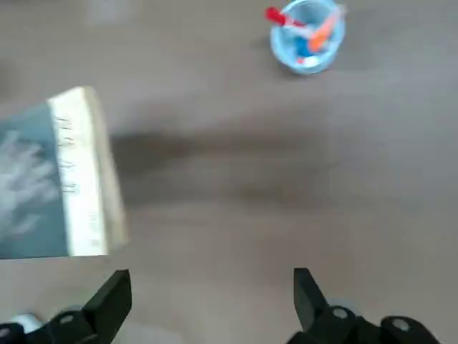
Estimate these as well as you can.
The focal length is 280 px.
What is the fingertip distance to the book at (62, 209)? 0.229 m
